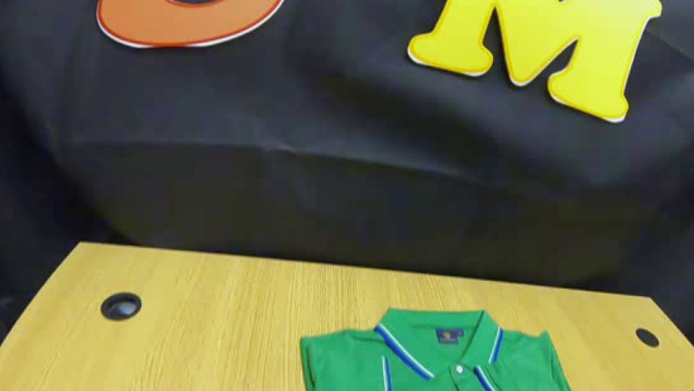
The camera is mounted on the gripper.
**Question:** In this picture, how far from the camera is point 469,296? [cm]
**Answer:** Approximately 57.1 cm

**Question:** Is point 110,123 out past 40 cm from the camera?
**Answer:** Yes

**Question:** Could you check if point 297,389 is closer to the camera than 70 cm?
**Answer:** Yes

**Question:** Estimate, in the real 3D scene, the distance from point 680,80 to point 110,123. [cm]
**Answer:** Approximately 84.2 cm

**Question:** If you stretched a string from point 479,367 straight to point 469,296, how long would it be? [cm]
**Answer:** Approximately 16.4 cm

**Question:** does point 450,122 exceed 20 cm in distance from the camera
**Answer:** Yes

